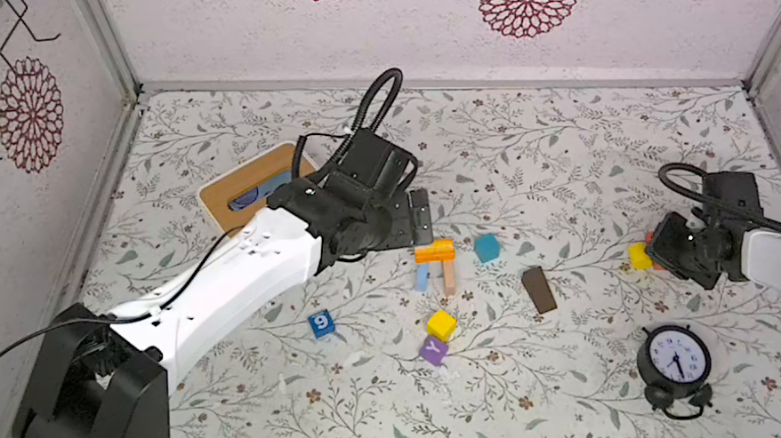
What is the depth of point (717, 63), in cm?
126.1
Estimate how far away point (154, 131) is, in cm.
117.7
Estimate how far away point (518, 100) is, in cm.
123.0
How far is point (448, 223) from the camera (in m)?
1.049
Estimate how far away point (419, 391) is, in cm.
87.5
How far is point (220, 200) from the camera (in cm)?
100.8
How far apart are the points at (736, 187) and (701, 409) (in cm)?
30.1
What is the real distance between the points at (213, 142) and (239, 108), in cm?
8.7
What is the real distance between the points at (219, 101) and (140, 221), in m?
0.273
